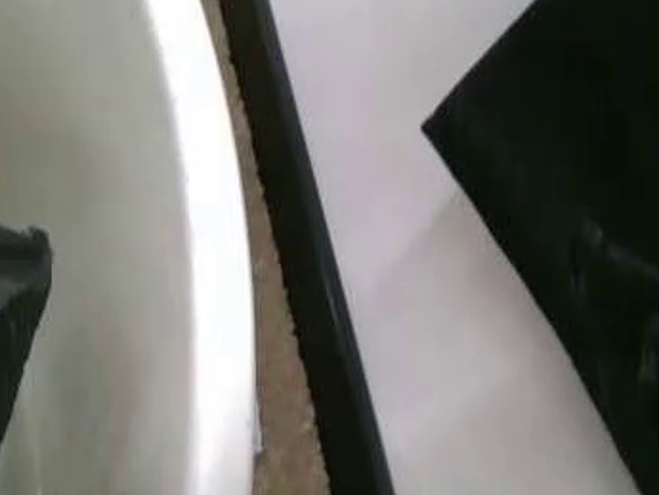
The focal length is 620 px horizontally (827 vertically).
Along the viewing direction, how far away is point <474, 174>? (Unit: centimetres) 22.2
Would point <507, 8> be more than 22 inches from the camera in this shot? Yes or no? No.
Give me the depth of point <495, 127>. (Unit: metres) 0.212
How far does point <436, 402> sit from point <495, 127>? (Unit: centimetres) 14.0
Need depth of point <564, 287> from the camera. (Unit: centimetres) 21.1
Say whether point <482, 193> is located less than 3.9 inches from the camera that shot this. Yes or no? No.
